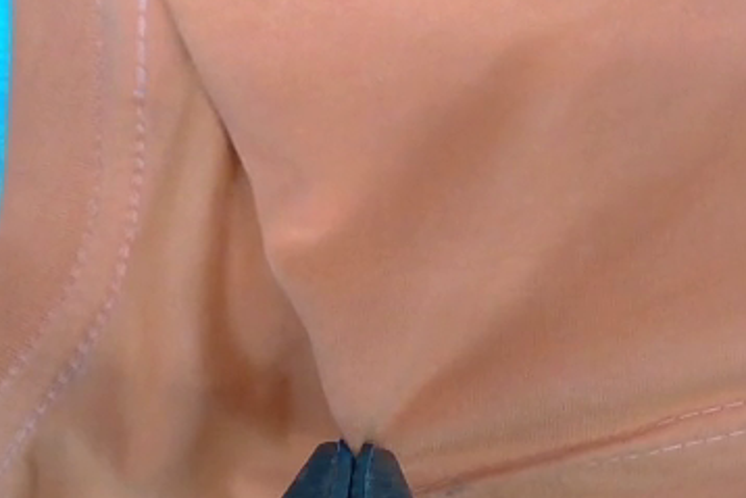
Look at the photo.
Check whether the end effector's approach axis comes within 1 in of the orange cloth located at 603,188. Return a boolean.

false

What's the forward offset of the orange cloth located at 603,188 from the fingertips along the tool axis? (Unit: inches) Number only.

2.0

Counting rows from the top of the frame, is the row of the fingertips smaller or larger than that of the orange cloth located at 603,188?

larger

